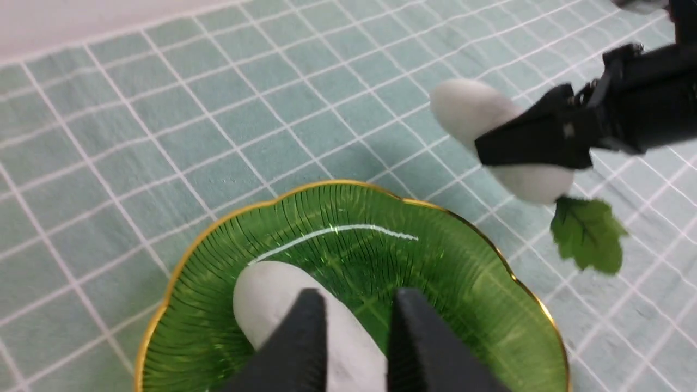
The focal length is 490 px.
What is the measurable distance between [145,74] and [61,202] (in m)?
0.139

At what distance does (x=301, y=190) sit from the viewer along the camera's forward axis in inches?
13.52

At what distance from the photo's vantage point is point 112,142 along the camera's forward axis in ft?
1.255

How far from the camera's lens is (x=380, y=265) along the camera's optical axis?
0.367 metres

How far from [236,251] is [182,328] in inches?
2.19

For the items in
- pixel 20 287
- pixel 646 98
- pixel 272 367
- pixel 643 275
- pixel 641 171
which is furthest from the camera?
pixel 641 171

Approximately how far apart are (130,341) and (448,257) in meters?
0.221

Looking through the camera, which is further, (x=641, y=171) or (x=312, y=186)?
(x=641, y=171)

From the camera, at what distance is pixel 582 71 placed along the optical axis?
57.4cm

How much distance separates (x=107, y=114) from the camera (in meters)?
0.396

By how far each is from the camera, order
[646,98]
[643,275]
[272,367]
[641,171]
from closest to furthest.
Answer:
[272,367]
[646,98]
[643,275]
[641,171]

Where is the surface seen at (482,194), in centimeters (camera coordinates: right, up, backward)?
(11.6, 0.7, -43.4)

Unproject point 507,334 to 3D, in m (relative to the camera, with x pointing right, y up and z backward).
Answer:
(0.109, -0.092, -0.343)

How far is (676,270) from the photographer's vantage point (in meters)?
0.430

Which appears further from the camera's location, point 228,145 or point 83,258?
point 228,145

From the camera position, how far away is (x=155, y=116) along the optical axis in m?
0.405

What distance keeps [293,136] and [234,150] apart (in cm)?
5.3

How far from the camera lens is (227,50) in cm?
46.7

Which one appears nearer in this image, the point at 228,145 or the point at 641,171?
the point at 228,145

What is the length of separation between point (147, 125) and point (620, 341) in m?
0.408

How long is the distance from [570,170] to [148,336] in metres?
0.282

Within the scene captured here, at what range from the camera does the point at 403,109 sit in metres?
0.474

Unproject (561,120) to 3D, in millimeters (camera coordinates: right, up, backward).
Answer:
(123, 48, -287)
